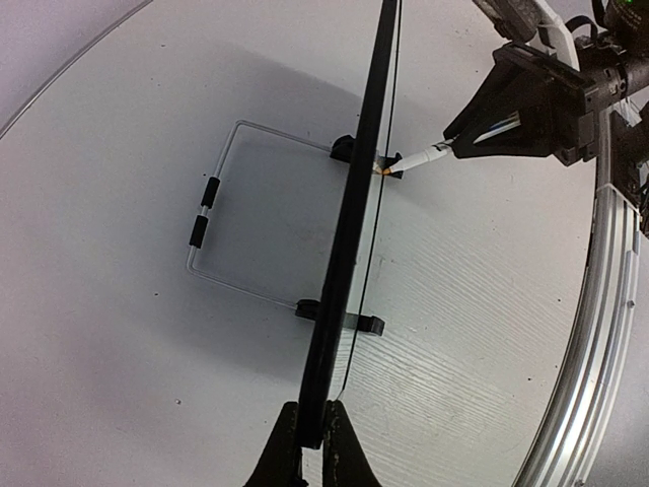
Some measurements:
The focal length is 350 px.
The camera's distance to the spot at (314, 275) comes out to 29.8 centimetres.
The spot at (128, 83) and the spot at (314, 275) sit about 30.7 centimetres from each other.
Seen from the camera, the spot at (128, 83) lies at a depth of 33.7 centimetres.
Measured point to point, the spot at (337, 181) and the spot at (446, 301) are 15.6 centimetres apart.
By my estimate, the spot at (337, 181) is 33.0 centimetres from the camera.
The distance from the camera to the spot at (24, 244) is 26.3 centimetres.
